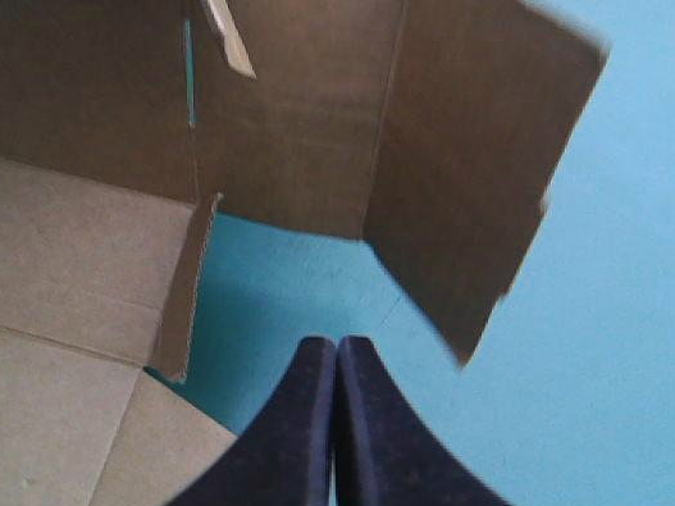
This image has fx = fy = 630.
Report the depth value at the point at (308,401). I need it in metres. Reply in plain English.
The depth is 0.094 metres.
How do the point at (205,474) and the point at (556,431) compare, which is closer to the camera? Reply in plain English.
The point at (205,474) is nearer the lens.
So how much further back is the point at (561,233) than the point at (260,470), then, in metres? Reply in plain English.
Close to 0.376 metres.
